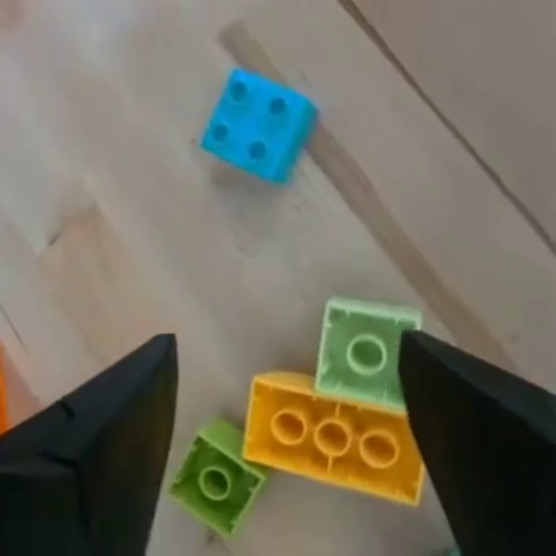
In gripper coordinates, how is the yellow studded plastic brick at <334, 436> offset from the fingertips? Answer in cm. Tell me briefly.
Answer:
Looks like 1.9cm to the right, 6.2cm down and 5.3cm forward.
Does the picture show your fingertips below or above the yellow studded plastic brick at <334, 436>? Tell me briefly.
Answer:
The fingertips appear above the yellow studded plastic brick at <334, 436> in the picture.
